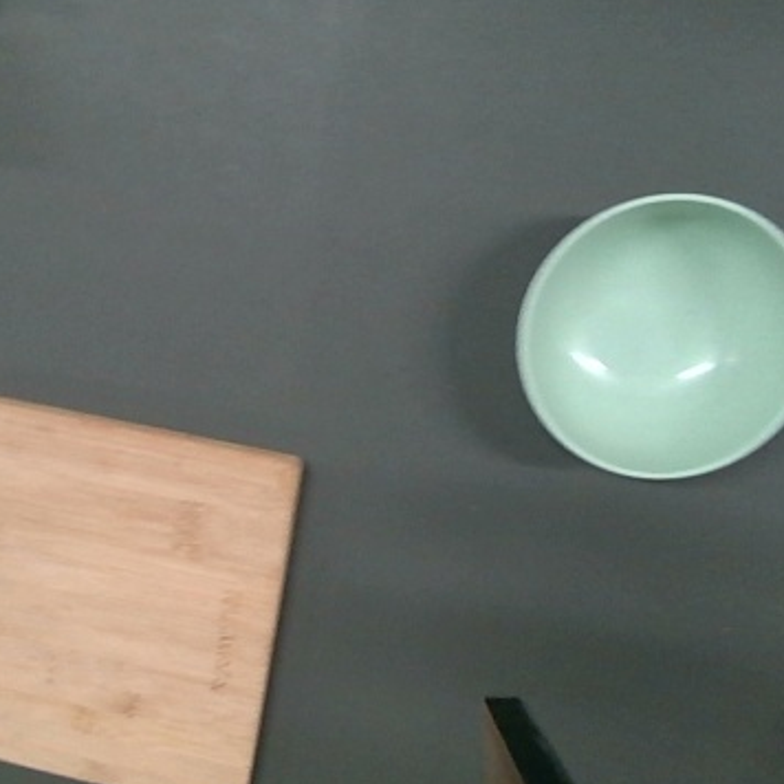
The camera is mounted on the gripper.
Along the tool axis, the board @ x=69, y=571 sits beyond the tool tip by 353 mm.
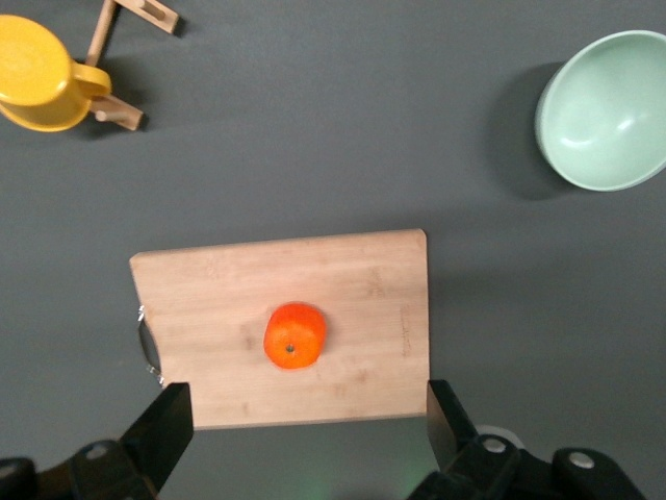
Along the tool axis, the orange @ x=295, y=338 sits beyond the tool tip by 250 mm.
